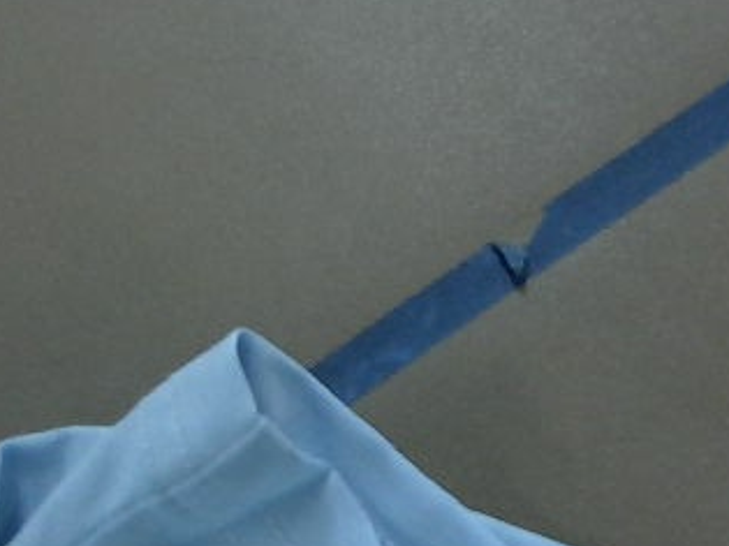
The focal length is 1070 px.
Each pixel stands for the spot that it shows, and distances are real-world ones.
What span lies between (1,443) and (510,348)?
9.7 centimetres

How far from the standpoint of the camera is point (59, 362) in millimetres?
205

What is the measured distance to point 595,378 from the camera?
0.602 ft

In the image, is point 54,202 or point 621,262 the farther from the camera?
point 54,202

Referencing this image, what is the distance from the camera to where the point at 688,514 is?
173mm

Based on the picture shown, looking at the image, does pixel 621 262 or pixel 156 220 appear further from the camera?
pixel 156 220

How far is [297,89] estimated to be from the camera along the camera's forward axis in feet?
0.71

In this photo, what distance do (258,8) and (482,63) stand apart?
5.0 cm

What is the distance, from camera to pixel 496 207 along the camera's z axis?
199 millimetres

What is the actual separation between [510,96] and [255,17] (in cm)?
5.7

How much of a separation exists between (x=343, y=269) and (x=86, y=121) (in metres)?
0.07

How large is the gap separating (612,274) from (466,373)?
0.03 m

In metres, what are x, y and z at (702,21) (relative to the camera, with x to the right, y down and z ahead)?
(0.064, -0.048, 0.203)

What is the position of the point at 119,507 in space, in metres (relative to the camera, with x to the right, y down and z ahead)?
(-0.048, 0.046, 0.209)

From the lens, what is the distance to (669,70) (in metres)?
0.20

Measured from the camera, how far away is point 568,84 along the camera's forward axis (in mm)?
205

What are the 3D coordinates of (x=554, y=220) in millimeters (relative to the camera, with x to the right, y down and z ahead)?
(35, -10, 196)

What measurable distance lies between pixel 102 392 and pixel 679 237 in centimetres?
10.9

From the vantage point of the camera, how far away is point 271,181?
0.21m

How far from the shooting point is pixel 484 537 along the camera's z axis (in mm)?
195

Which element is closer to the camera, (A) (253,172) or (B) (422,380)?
(B) (422,380)
